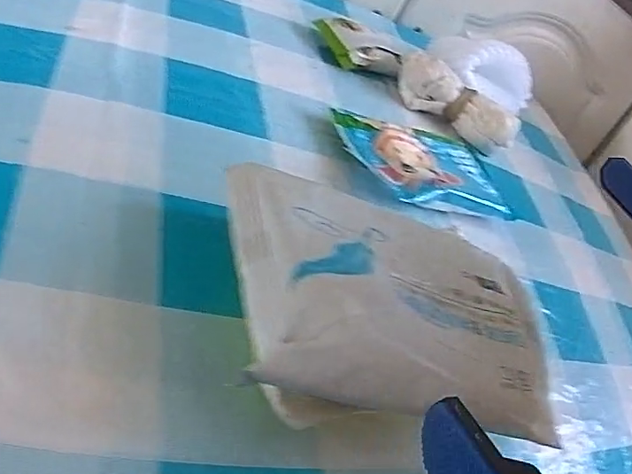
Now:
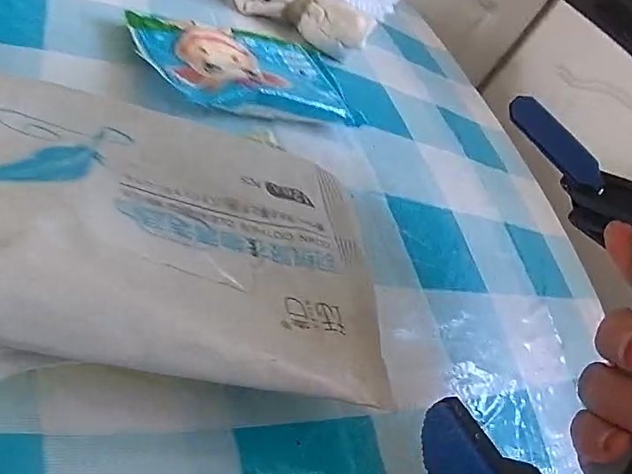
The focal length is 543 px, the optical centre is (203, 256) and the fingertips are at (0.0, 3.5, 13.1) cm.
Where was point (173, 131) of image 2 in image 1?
[413, 231]
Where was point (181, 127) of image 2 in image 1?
[417, 228]
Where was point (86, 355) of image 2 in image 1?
[388, 407]
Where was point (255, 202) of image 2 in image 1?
[472, 292]
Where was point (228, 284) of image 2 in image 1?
[469, 356]
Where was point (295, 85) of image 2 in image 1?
[466, 183]
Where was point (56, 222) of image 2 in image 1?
[371, 308]
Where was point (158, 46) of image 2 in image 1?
[362, 144]
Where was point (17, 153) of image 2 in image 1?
[324, 248]
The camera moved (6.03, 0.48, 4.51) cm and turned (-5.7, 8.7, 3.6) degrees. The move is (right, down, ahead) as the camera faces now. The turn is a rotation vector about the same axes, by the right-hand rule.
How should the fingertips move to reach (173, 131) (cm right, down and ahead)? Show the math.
Same point in image 1: (413, 231)
Lens distortion: too large to triangulate
Depth by eye ~ 17.0 cm
Right of the camera = (x - centre x) * depth / focal length = (173 - 203) * 17.0 / 543 = -0.9 cm
Down from the camera = (y - centre y) * depth / focal length = (131 - 256) * 17.0 / 543 = -3.9 cm
Offset = (right, down, depth) - fingertips = (-0.9, -3.9, 17.0) - (0.0, 3.5, 13.1) = (-0.9, -7.4, 3.9) cm
Between the fingers? no
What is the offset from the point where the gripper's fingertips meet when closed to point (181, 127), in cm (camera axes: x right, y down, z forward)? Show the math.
Same point in image 1: (417, 228)
Lens distortion: too large to triangulate
Depth by eye ~ 17.3 cm
Right of the camera = (x - centre x) * depth / focal length = (181 - 203) * 17.3 / 543 = -0.7 cm
Down from the camera = (y - centre y) * depth / focal length = (127 - 256) * 17.3 / 543 = -4.1 cm
Offset = (right, down, depth) - fingertips = (-0.7, -4.1, 17.3) - (0.0, 3.5, 13.1) = (-0.7, -7.6, 4.2) cm
Between the fingers? no
